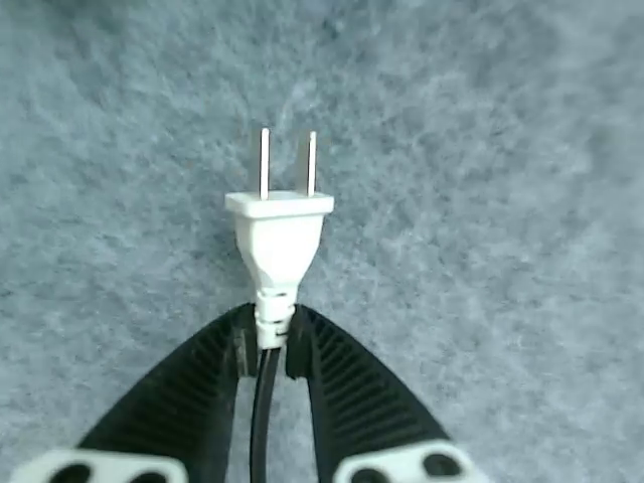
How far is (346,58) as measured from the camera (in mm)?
121

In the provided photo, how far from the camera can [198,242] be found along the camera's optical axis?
0.442ft

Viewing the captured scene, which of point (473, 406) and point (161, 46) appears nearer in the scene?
point (161, 46)

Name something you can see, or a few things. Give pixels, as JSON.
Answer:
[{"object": "plug", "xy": [277, 236]}]

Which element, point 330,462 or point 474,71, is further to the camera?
point 474,71

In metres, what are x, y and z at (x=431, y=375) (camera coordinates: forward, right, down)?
(0.148, 0.037, 0.044)

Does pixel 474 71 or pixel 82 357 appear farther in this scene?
pixel 82 357

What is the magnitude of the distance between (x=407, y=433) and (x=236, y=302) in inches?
2.84

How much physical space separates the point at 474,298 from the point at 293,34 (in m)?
0.091

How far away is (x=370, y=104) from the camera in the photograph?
124mm

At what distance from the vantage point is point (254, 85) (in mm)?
123

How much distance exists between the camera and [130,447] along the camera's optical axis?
0.257 ft

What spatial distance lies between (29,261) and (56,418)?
58 mm

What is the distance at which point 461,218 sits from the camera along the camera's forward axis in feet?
0.427

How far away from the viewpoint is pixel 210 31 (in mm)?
119

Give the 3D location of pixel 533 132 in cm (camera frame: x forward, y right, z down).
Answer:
(12.5, 6.0, -2.9)

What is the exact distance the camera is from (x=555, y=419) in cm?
15.2
